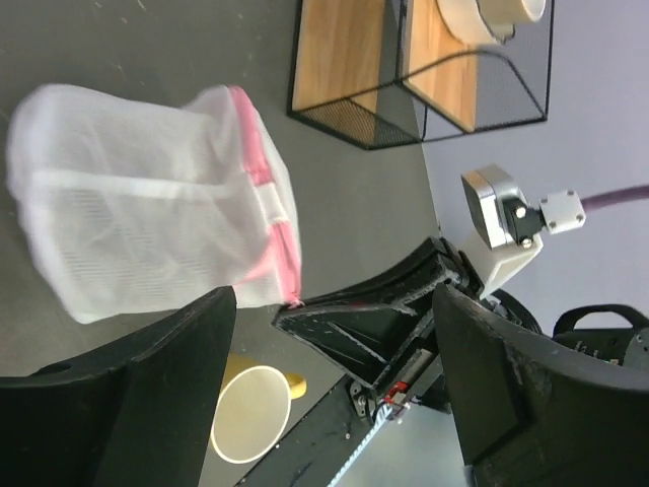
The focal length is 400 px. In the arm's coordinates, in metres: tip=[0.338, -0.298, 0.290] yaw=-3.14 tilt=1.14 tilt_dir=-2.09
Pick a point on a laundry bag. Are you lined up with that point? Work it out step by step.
Laundry bag: at (154, 205)
Spot straight below the gripper: (182, 282)
Gap right in the picture ≈ -0.015 m
Gap up in the picture ≈ 0.045 m
Picture right, in the arm's axes = (cos(yaw), sin(yaw)) = (cos(-3.14), sin(-3.14)) = (-1.000, -0.002)
Picture up, in the arm's axes = (-sin(yaw), cos(yaw)) = (0.002, -1.000)
Move = gap right × picture right + gap up × picture up = -0.015 × (-1.000, -0.002) + 0.045 × (0.002, -1.000) = (0.015, -0.045) m
Target = tip + move = (0.338, -0.298) + (0.015, -0.045) = (0.353, -0.343) m
Distance to move = √(0.015² + (-0.045)²) = 0.047 m
Lined up (within 0.02 m)? 0.047 ≥ 0.02, so no
